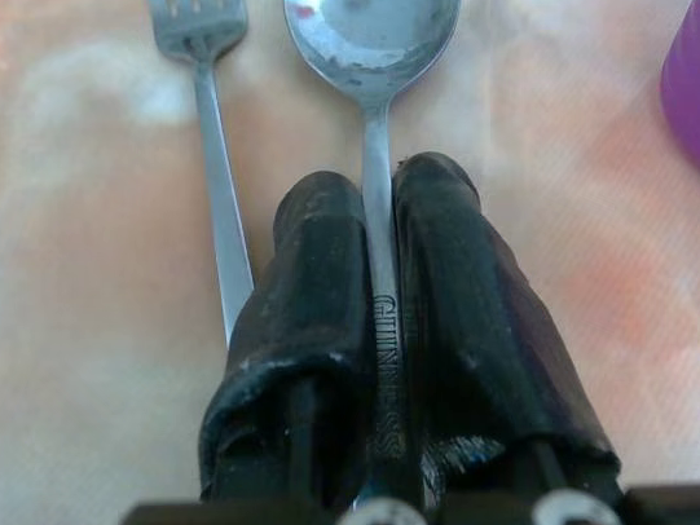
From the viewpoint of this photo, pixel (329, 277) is 6.6 centimeters away.
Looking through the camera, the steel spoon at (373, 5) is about 11.8 centimeters away.
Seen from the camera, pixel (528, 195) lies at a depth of 10.6 centimeters.
